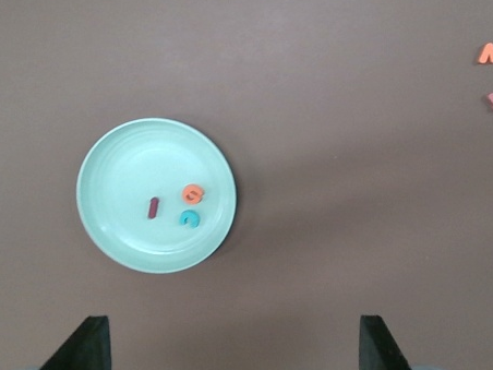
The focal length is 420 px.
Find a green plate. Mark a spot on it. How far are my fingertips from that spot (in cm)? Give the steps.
Where the fingertips would meet: pixel (236, 325), depth ≈ 16.4 cm
Green plate: pixel (146, 159), depth ≈ 53.5 cm
Ahead = object depth - fingertip depth = 53.5 - 16.4 = 37.1 cm
Right of the fingertips ≈ -13.7 cm
Down from the fingertips ≈ -6.9 cm
Total distance = √(ahead² + right² + down²) = √(37.1² + (-13.7)² + (-6.9)²) = 40.1 cm
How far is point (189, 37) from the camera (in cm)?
51.7
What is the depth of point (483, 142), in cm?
54.0
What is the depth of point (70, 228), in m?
0.56
